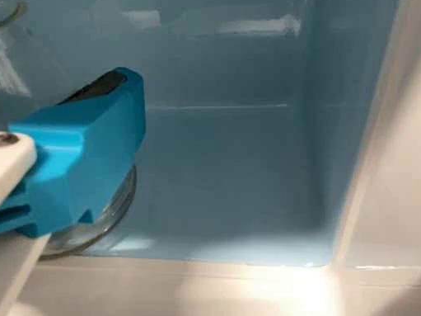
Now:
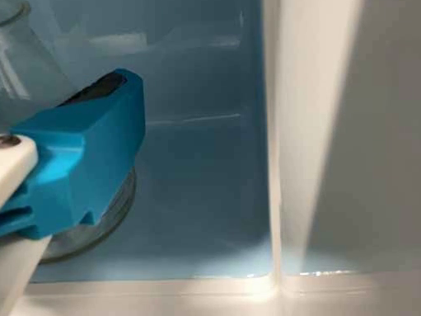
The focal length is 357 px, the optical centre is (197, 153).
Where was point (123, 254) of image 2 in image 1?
[184, 235]
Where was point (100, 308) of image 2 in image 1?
[166, 284]
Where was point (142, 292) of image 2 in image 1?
[206, 273]
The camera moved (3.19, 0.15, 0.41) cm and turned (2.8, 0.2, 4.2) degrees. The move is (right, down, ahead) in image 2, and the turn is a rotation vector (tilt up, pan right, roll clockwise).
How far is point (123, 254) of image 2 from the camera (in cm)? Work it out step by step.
In image 1: (184, 235)
Lens distortion: small
Without the rotation = (184, 235) rotated by (-2.8, -0.2, -4.2) degrees = (189, 254)
Disparity in x = 189 - 123 = 66 px
Pixels from centre = 189 - 197 = -8 px
Depth = (focal length * move right - pixels from centre * move ahead) / disparity = (357 * 3.19 - (-8) * 0.41) / 66 = (1138.83 - (-3.28)) / 66 = 1142.11 / 66 = 17.3 cm
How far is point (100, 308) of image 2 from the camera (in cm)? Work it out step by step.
In image 1: (166, 284)
Lens distortion: small
Without the rotation = (166, 284) rotated by (-2.8, -0.2, -4.2) degrees = (175, 306)
Disparity in x = 175 - 100 = 75 px
Pixels from centre = 175 - 197 = -22 px
Depth = (focal length * move right - pixels from centre * move ahead) / disparity = (357 * 3.19 - (-22) * 0.41) / 75 = (1138.83 - (-9.02)) / 75 = 1147.85 / 75 = 15.3 cm
